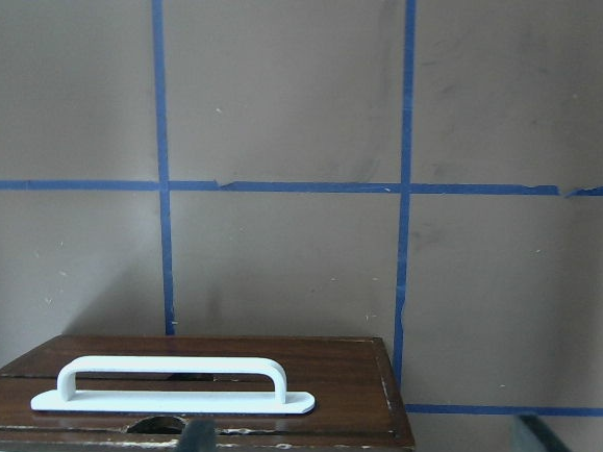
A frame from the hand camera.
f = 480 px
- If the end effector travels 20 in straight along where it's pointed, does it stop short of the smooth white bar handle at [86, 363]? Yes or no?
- no
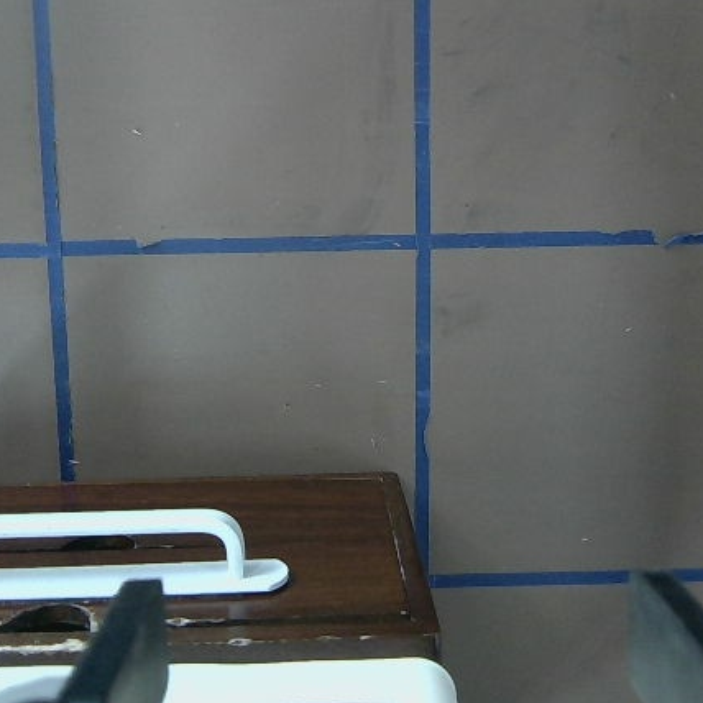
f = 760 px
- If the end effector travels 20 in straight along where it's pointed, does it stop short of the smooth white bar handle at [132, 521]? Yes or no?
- no
